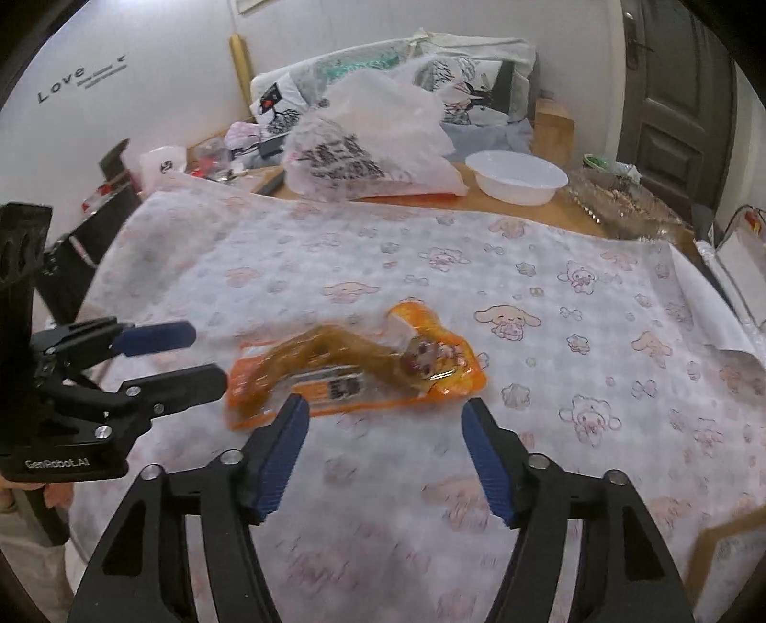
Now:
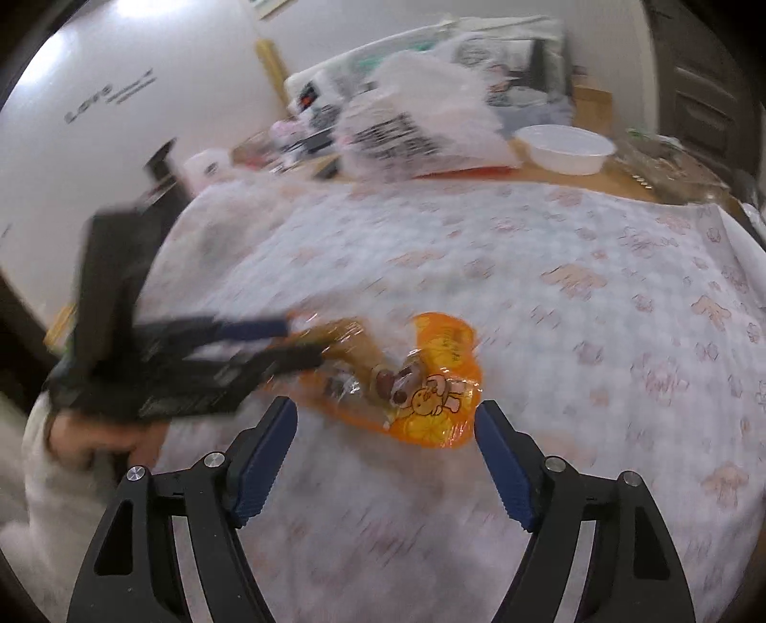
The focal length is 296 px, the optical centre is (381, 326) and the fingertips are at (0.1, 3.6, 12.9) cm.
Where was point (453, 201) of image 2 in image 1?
[394, 228]
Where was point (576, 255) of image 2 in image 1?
[513, 291]
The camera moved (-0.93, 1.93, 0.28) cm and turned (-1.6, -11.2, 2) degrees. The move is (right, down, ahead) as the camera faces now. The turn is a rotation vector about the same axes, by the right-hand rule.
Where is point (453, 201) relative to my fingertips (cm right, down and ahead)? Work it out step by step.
In image 1: (394, 228)
Lens distortion: too large to triangulate
Estimated depth ≈ 29.1 cm
Right of the camera ≈ 7.7 cm
Down from the camera ≈ -13.4 cm
From the fingertips = (right, down, depth) - fingertips = (7.7, -13.4, 29.1) - (0.1, 3.6, 12.9) = (7.6, -17.0, 16.2) cm
If I closed now, would that point be between the fingertips? no
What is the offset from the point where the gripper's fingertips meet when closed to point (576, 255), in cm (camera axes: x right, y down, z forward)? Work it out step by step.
In image 1: (513, 291)
Lens distortion: too large to triangulate
Estimated depth ≈ 19.5 cm
Right of the camera ≈ 15.7 cm
Down from the camera ≈ -5.7 cm
From the fingertips = (right, down, depth) - fingertips = (15.7, -5.7, 19.5) - (0.1, 3.6, 12.9) = (15.6, -9.3, 6.6) cm
If I closed now, would that point be between the fingertips? no
